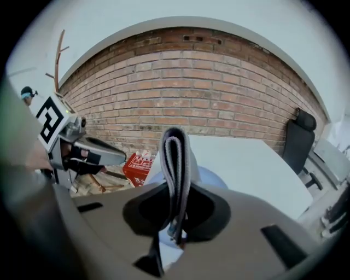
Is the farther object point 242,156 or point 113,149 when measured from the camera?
point 242,156

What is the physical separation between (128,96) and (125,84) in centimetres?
9.1

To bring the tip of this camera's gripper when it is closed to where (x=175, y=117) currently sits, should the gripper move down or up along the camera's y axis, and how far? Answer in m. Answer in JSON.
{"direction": "up", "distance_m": 0.200}

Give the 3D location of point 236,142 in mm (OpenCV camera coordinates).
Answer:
(422, 25, 512)

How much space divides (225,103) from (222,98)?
0.129ft

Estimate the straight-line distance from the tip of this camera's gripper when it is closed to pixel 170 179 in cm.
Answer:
2.2

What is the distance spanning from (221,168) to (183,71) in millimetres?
558

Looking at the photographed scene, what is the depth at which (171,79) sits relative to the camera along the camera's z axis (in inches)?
17.22

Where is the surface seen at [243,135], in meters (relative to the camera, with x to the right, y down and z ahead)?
(0.520, -0.028, 0.549)

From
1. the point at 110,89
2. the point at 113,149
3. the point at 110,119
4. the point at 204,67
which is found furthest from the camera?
the point at 110,119

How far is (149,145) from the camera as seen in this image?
684 millimetres

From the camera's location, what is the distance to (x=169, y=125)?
1.906 feet

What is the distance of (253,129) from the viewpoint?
1.684ft

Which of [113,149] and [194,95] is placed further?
[194,95]

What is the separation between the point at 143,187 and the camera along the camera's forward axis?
77 millimetres

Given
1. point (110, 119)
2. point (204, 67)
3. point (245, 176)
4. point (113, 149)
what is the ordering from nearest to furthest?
point (113, 149) < point (245, 176) < point (204, 67) < point (110, 119)

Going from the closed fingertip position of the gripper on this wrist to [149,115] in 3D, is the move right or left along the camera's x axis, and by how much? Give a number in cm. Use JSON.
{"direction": "left", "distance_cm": 18.7}

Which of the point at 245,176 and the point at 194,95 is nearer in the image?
the point at 245,176

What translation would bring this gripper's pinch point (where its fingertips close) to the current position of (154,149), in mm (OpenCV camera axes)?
(-186, 39, 592)

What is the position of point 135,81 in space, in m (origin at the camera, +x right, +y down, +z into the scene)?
(-0.277, -0.387, 0.454)

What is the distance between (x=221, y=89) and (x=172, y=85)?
0.987ft

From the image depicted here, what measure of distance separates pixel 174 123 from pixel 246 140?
0.572 meters

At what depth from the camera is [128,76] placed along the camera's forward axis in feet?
1.445

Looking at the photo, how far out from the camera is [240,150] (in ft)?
1.409

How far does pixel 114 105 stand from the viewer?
1.788 feet

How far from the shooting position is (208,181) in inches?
10.10

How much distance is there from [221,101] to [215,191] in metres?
0.552
